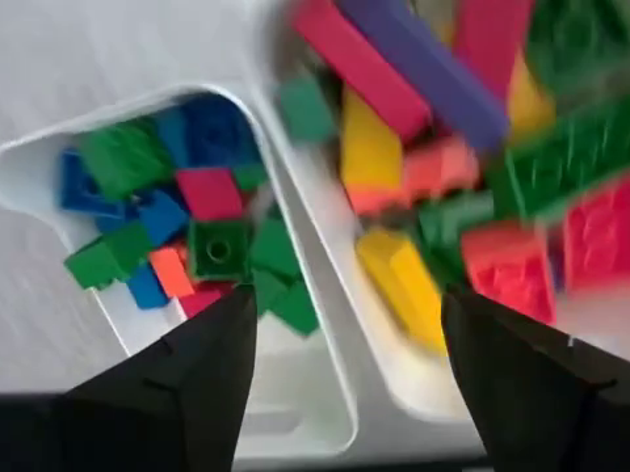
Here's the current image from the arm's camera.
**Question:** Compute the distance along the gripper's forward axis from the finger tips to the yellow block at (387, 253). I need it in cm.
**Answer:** approx. 8.0 cm

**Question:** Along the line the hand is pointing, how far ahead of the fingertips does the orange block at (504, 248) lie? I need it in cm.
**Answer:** approx. 7.9 cm

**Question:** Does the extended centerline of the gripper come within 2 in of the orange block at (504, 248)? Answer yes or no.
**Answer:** no

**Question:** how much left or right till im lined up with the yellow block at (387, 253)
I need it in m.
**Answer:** 0.026 m to the right

